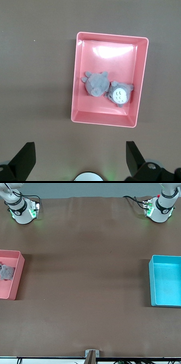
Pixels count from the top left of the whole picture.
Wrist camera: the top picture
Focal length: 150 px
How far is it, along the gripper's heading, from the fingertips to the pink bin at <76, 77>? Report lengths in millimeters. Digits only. 418
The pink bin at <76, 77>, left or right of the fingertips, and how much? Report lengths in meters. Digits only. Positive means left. 0.039
